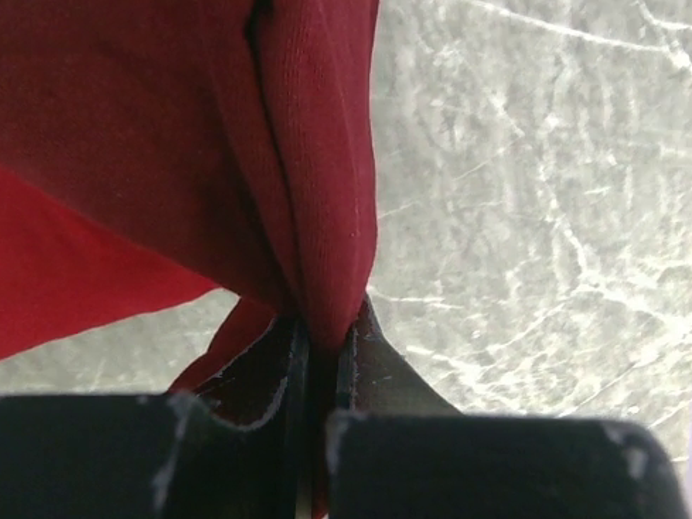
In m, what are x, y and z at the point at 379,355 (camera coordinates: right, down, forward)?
(0.006, 0.017, 0.098)

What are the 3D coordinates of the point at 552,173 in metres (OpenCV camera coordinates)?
(0.173, -0.072, 0.456)

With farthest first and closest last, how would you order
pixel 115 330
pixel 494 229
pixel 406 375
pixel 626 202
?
1. pixel 626 202
2. pixel 494 229
3. pixel 115 330
4. pixel 406 375

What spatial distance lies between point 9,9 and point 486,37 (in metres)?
0.318

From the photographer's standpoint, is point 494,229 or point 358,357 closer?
point 358,357

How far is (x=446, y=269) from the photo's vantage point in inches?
17.87

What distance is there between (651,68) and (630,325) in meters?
0.254

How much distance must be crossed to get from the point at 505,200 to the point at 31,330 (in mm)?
350

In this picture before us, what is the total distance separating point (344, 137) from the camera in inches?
4.61

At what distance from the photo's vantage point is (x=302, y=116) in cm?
11.2

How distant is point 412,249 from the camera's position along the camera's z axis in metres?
0.435

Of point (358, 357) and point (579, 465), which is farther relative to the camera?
point (358, 357)

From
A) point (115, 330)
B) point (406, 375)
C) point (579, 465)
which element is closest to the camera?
point (579, 465)

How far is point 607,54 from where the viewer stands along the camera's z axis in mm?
432

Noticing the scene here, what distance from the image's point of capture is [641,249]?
52.5 centimetres

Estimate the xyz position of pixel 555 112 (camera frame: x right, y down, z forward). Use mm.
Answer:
(168, -118, 435)

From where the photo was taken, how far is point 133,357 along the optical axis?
39.0 cm

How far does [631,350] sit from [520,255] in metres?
0.203

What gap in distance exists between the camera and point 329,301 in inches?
4.67

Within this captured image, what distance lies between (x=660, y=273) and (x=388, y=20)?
382 mm

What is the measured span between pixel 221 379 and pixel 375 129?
0.324 m

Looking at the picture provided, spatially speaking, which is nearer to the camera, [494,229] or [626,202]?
[494,229]

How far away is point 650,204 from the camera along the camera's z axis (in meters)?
0.507
